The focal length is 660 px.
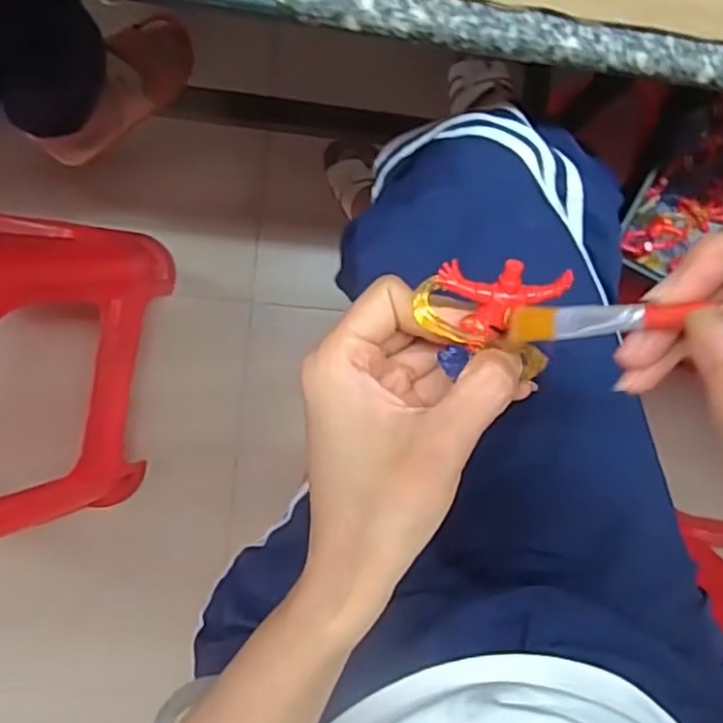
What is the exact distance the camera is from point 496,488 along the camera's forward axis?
1.236ft

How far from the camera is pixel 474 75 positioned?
0.873 metres

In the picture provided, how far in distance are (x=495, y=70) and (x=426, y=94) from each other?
0.345 ft

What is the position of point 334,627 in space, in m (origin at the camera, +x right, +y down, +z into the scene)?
(-0.006, 0.091, 0.244)

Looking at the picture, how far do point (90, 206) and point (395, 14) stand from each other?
40.98 inches

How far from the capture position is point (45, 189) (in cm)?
124.0

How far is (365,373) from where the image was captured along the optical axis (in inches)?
9.67

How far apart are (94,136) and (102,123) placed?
20 mm

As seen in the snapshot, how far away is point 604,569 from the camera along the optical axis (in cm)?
39.2

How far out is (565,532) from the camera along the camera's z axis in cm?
38.9

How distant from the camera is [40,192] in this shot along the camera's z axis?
124.3 cm

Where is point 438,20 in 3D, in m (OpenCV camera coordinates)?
(0.041, -0.172, 0.320)

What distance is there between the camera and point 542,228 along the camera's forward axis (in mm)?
359

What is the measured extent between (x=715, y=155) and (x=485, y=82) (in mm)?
439

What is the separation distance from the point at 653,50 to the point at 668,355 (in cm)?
21.3

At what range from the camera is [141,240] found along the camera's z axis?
41.12 inches

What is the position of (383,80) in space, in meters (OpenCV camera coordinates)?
(0.039, -0.403, 0.932)
